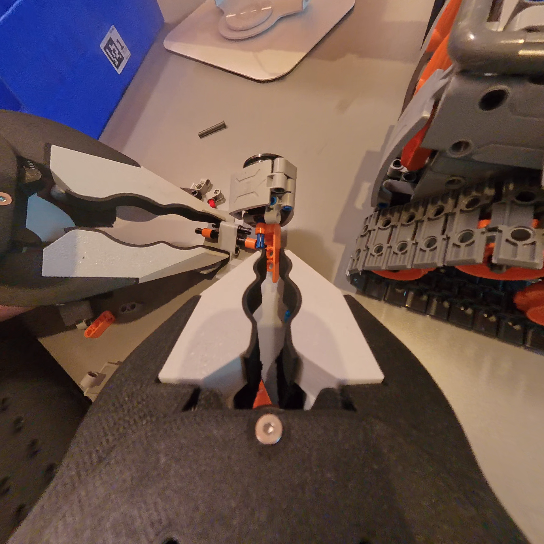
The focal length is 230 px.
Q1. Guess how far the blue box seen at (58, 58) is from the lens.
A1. about 0.228 meters

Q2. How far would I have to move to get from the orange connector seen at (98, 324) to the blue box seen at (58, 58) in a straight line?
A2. about 0.269 meters

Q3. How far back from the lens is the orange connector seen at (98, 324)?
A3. about 0.182 meters

